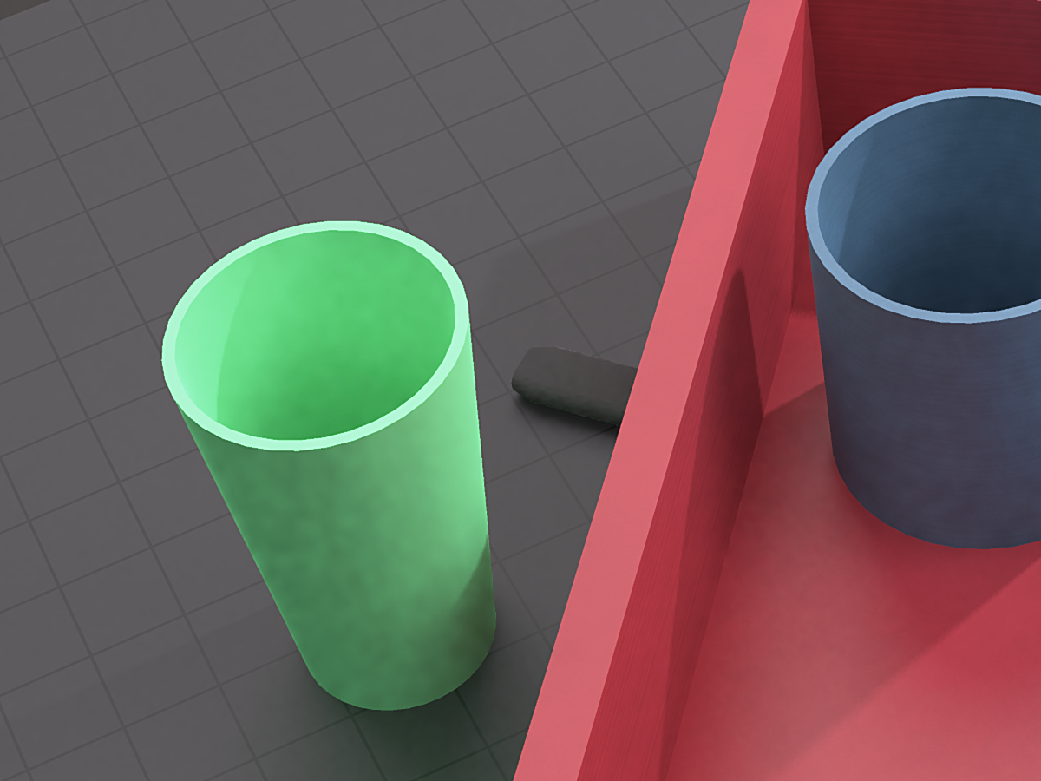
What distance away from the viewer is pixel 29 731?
840 mm

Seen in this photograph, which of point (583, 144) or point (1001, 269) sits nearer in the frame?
point (1001, 269)

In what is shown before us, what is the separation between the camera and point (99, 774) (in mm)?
828

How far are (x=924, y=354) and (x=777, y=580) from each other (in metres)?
0.083

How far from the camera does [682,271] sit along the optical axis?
81.0 centimetres

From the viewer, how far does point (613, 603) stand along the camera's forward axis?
2.441ft

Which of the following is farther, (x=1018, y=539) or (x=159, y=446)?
(x=159, y=446)

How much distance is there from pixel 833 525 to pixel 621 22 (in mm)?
211

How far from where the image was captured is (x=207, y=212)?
0.959 metres

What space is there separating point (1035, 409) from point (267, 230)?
257 millimetres

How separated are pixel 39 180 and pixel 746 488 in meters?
0.253

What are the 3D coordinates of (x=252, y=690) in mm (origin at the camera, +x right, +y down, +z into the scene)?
(-68, 76, 838)

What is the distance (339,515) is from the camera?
758mm

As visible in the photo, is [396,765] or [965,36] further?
[965,36]

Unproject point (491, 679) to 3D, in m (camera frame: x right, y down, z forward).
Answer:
(-0.007, 0.073, 0.830)

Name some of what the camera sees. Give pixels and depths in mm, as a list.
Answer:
- plug [575,383]: 882 mm

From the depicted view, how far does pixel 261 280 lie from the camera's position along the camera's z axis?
0.788 m

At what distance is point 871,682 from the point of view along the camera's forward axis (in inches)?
31.81
